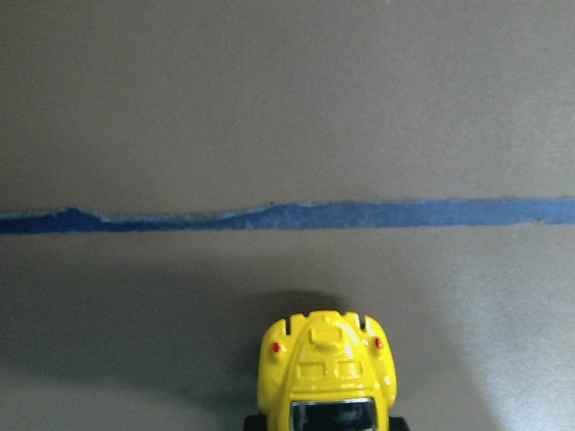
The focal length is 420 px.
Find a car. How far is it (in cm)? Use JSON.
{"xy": [326, 374], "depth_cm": 12.4}
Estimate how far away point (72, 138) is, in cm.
12.7
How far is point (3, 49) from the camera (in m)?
0.12
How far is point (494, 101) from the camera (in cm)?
13.2
